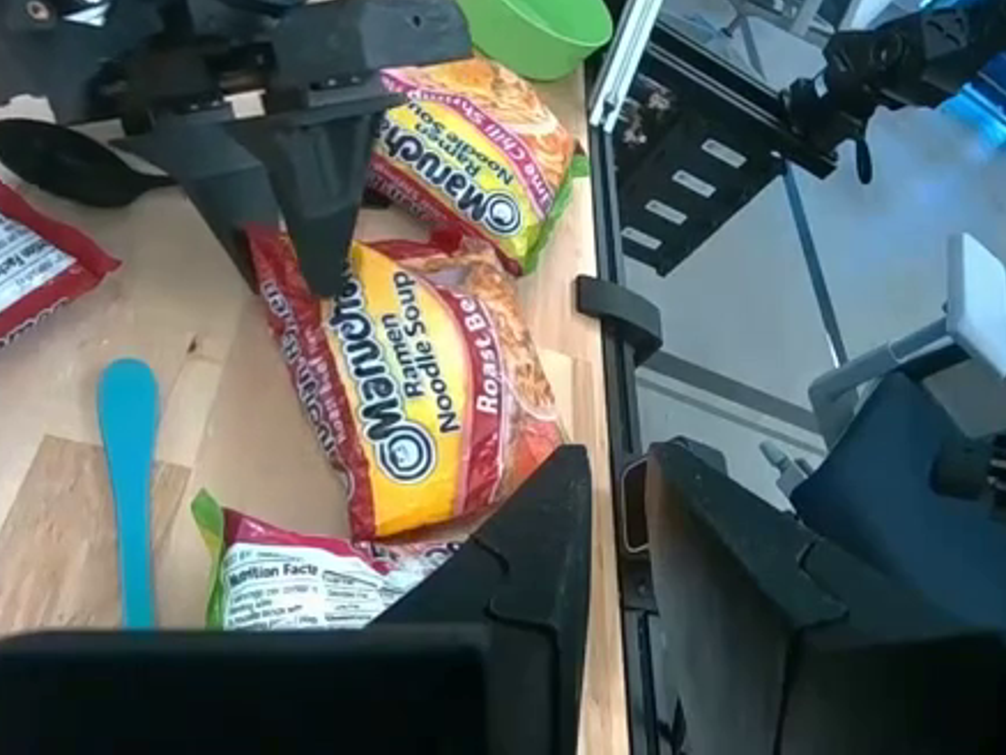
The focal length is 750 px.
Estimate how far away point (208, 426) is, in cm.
27.6
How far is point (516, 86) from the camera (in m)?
0.424
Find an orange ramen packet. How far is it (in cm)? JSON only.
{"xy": [408, 351], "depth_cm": 29.1}
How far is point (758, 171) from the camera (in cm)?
71.1
